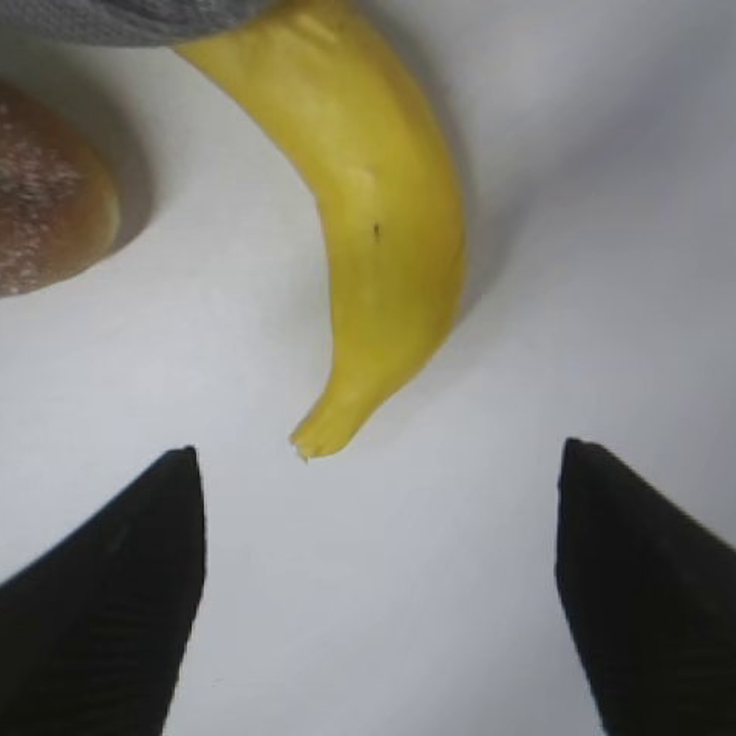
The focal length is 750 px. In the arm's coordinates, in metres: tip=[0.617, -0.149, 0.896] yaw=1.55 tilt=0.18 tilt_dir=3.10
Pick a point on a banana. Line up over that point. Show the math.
Banana: at (310, 68)
Spot straight below the gripper: (372, 373)
Offset right in the picture ≈ -0.013 m
Offset up in the picture ≈ 0.072 m
Picture right, in the arm's axes = (cos(yaw), sin(yaw)) = (cos(1.55), sin(1.55)) = (0.021, 1.000)
Picture up, in the arm's axes = (-sin(yaw), cos(yaw)) = (-1.000, 0.021)
Move = offset right × picture right + offset up × picture up = -0.013 × (0.021, 1.000) + 0.072 × (-1.000, 0.021) = (-0.072, -0.011) m
New position = tip + move = (0.617, -0.149) + (-0.072, -0.011) = (0.545, -0.160) m
Length of the move = √((-0.072)² + (-0.011)²) = 0.073 m
Lined up before the move (within 0.02 m)? 0.073 ≥ 0.02, so no
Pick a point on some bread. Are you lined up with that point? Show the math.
Bread: at (3, 198)
Spot straight below the gripper: (372, 373)
Offset right in the picture ≈ -0.081 m
Offset up in the picture ≈ 0.043 m
Picture right, in the arm's axes = (cos(yaw), sin(yaw)) = (cos(1.55), sin(1.55)) = (0.021, 1.000)
Picture up, in the arm's axes = (-sin(yaw), cos(yaw)) = (-1.000, 0.021)
Move = offset right × picture right + offset up × picture up = -0.081 × (0.021, 1.000) + 0.043 × (-1.000, 0.021) = (-0.045, -0.080) m
New position = tip + move = (0.617, -0.149) + (-0.045, -0.080) = (0.572, -0.229) m
Length of the move = √((-0.045)² + (-0.080)²) = 0.092 m
Lined up (within 0.02 m)? 0.092 ≥ 0.02, so no
